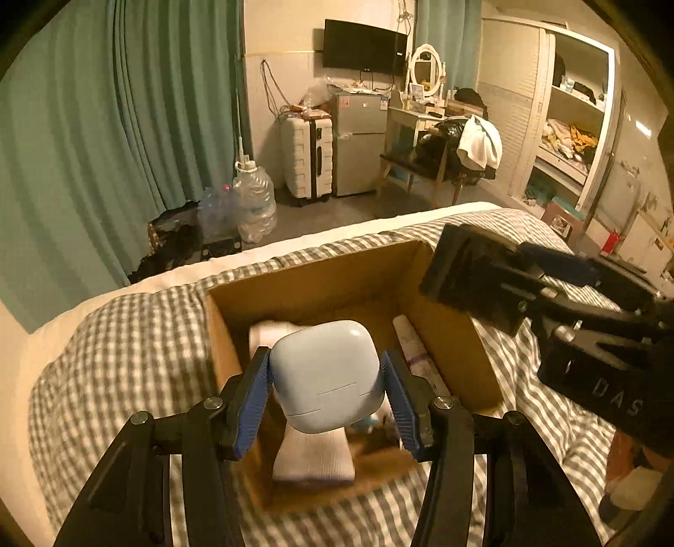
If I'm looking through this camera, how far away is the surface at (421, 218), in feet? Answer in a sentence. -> Its depth is about 1.9 feet.
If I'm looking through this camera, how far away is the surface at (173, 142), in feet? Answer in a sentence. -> Its depth is about 4.5 feet.
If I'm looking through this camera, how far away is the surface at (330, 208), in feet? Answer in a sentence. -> Its depth is about 5.7 feet.
